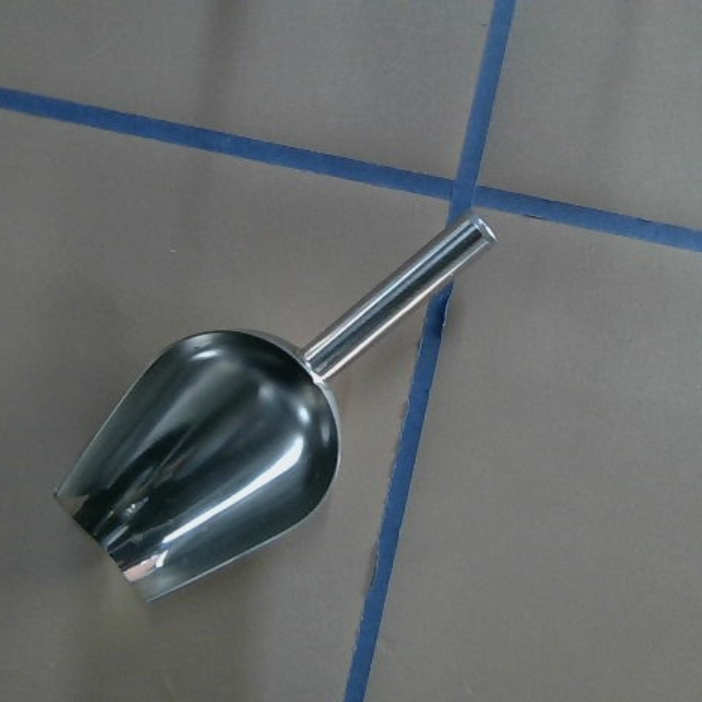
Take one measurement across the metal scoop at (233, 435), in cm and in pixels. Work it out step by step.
Real span ~ 21.3 cm
Endpoints: (111, 558), (425, 244)
Apparent span = sqrt((425 - 111)**2 + (558 - 244)**2) = 444 px
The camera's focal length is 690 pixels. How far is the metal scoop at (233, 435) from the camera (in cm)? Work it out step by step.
Distance = focal length * real span / apparent span = 690 * 21.3 / 444 = 33.1 cm
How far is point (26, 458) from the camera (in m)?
0.348
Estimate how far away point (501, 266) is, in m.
0.339
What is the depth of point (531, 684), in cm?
34.9
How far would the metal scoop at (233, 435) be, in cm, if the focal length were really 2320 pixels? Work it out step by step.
Distance = focal length * real span / apparent span = 2320 * 21.3 / 444 = 111.3 cm
